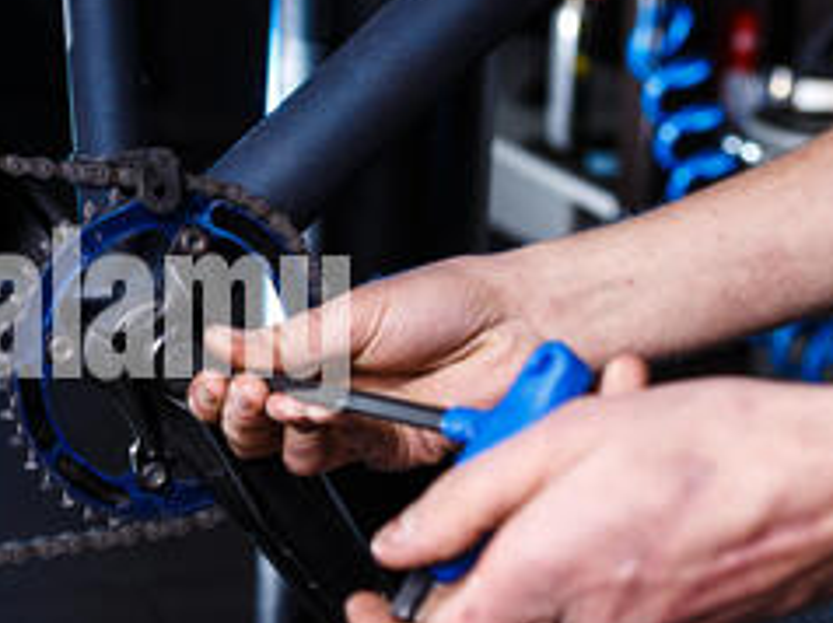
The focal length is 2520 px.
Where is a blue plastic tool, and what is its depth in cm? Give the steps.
Position in the image: (470, 432)
Endpoints: (393, 603), (568, 348)
Size in the image = sqrt((568 - 393)^2 + (603 - 348)^2) = 309 px
Actual size ≈ 10.9 cm
Distance from the camera = focal length * actual size / size in the image = 2520 * 10.9 / 309 = 88.9 cm
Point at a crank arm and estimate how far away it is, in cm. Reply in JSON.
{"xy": [292, 533], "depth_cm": 108.9}
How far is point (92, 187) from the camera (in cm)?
110.8
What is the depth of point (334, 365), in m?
1.062
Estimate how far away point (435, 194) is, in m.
1.290
